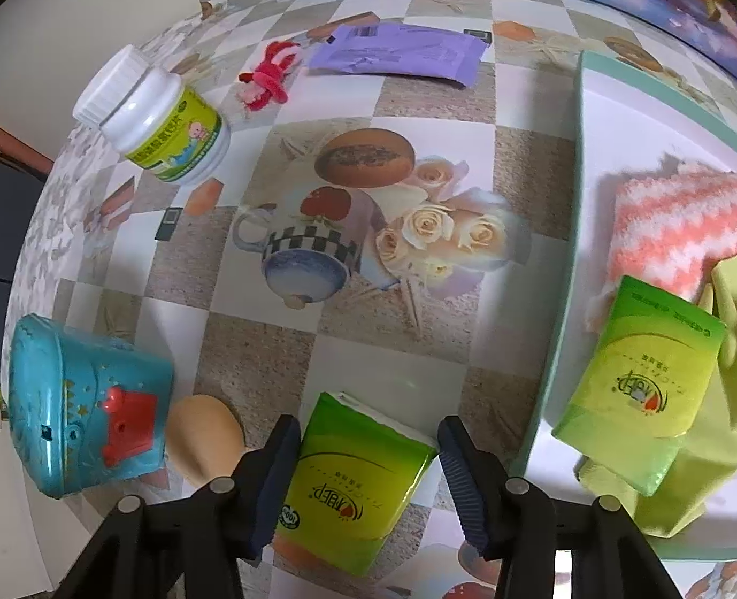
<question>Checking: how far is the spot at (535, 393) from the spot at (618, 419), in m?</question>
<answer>I'd say 0.040 meters.</answer>
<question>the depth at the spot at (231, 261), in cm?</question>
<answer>Close to 16.7 centimeters.</answer>
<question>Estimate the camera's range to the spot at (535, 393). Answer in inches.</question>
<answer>Roughly 4.6 inches.</answer>
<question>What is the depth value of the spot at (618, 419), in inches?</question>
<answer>About 3.1 inches from the camera.</answer>
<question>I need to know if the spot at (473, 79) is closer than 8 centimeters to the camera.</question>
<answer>Nope</answer>
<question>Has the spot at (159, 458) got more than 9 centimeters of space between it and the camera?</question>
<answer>Yep</answer>
